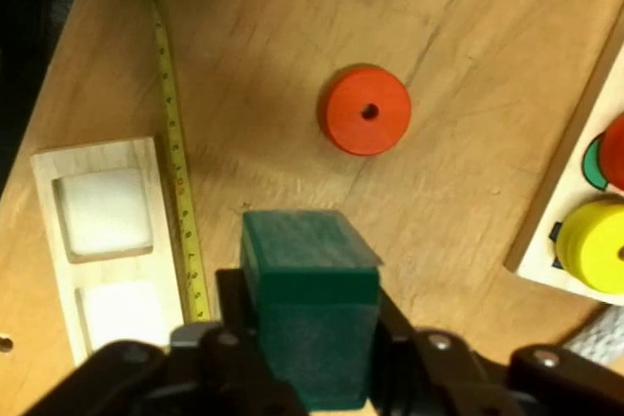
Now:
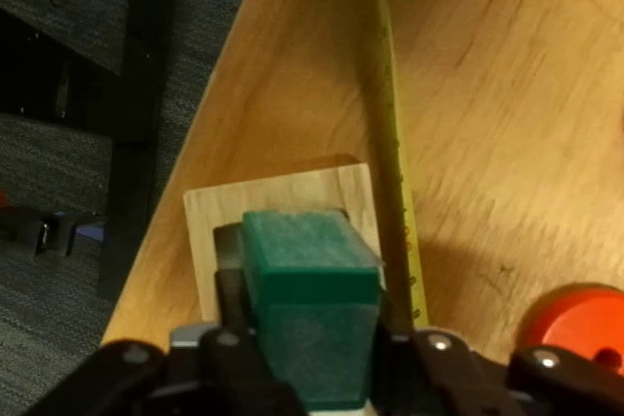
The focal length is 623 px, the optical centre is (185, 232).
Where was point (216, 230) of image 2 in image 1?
[54, 181]
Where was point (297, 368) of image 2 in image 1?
moved
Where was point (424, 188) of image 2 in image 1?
[194, 151]
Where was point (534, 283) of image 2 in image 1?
hidden
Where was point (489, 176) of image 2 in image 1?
[235, 143]
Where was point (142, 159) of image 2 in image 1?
[32, 63]
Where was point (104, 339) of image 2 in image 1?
out of view
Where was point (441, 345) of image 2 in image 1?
on the gripper
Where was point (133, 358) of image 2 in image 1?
on the gripper
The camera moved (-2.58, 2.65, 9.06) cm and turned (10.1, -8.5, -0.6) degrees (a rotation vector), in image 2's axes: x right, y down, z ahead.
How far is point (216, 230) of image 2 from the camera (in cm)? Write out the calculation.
In image 1: (54, 181)
Lens distortion: small
Corrected for the turn = (54, 181) rotated by (-10.1, 8.5, 0.6) degrees = (148, 290)
Shift in x = 148 - 216 = -68 px
Pixels from centre = 148 - 185 = -37 px
Depth = (focal length · move right - pixels from centre · move ahead) / shift = (623 · (-2.58) - (-37) · 9.06) / (-68) = (-1607.34 - (-335.22)) / (-68) = -1272.12 / (-68) = 18.7 cm
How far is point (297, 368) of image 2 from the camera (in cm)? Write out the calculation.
In image 1: it moved, so can't triangulate
Depth by eye ≈ 14.6 cm
